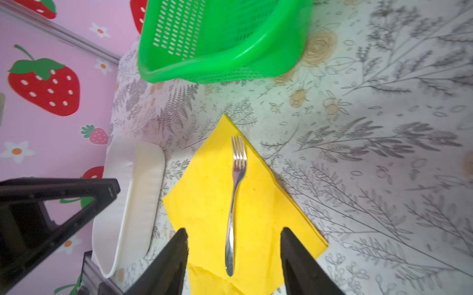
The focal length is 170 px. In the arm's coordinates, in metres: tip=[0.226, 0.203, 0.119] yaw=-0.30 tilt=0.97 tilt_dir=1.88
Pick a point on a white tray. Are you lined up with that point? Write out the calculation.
White tray: pixel (135, 204)
Where the gripper would land if lowered straight down: (295, 218)
Gap right in the image ≈ -0.264 m
Gap up in the image ≈ 0.007 m
Image right, in the arm's axes = (cos(yaw), sin(yaw)) = (cos(-0.30), sin(-0.30)) = (0.955, -0.296)
Image up, in the arm's axes = (-sin(yaw), cos(yaw)) = (0.296, 0.955)
Move = gap right · image right + gap up · image up = -0.264 · (0.955, -0.296) + 0.007 · (0.296, 0.955) = (-0.250, 0.085) m
New position = tip + move = (0.226, 0.203) + (-0.250, 0.085) = (-0.024, 0.288) m
Length of the move = √((-0.250)² + 0.085²) = 0.264 m
Lined up (within 0.02 m)? 0.264 ≥ 0.02, so no
